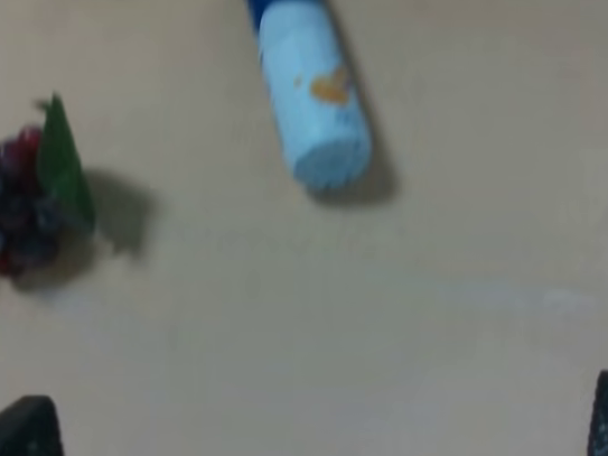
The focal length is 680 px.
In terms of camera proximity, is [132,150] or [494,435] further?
[132,150]

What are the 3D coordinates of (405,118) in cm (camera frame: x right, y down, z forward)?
(6.6, -7.2, 44.8)

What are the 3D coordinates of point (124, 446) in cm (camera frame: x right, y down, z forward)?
(-9.3, 11.3, 35.2)

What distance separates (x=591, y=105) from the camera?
0.446 meters

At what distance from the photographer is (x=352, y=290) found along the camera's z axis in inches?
15.35

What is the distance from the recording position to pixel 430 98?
456 millimetres

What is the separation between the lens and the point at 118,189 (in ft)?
1.408

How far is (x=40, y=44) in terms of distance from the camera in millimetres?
487

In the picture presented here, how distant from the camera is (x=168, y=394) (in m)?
0.364

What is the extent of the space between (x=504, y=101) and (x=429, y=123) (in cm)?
5.2

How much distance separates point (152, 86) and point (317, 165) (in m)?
0.145

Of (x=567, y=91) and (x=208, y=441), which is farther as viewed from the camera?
(x=567, y=91)

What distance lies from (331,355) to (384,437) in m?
0.051

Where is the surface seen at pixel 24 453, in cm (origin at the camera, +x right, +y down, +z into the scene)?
(-4.4, 3.5, 10.6)

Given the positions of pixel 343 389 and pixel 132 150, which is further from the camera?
pixel 132 150

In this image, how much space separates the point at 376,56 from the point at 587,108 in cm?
14.1

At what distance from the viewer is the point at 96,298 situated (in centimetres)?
39.3

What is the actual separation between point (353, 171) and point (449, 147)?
7.0cm

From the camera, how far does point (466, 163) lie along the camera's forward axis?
42.9cm

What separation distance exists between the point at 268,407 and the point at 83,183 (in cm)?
16.4

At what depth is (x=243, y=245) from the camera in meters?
0.407
